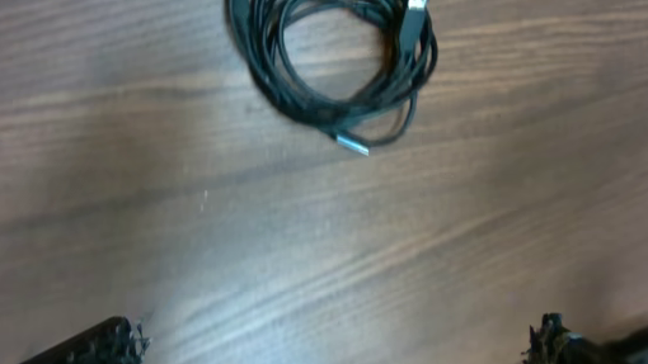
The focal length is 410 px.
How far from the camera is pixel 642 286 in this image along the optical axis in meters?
0.454

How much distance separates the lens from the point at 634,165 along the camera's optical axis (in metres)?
0.409

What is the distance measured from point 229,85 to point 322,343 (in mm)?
229

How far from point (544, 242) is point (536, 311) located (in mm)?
78

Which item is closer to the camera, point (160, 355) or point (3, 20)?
point (3, 20)

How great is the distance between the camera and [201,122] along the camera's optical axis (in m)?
0.292

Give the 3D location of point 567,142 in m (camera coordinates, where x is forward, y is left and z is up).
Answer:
(0.380, -0.229, 0.037)

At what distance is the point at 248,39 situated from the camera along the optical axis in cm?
27.5

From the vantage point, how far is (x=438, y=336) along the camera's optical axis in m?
0.392

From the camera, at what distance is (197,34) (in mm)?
280

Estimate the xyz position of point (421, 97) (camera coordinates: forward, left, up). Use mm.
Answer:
(331, -78, 68)

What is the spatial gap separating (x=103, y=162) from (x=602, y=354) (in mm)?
293

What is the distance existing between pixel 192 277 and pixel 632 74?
43.5 cm

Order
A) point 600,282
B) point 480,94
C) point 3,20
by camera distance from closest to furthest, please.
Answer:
point 3,20
point 480,94
point 600,282

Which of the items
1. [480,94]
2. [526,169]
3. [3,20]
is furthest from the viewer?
[526,169]

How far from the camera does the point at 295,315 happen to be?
347mm

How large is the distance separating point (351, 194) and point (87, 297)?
209mm

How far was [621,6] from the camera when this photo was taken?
1.185ft

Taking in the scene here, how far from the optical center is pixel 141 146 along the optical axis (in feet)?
0.939

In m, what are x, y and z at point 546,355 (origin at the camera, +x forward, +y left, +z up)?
(0.089, -0.050, -0.039)

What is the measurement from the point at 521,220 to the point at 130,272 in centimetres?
34.2

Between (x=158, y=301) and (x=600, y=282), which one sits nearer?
(x=158, y=301)
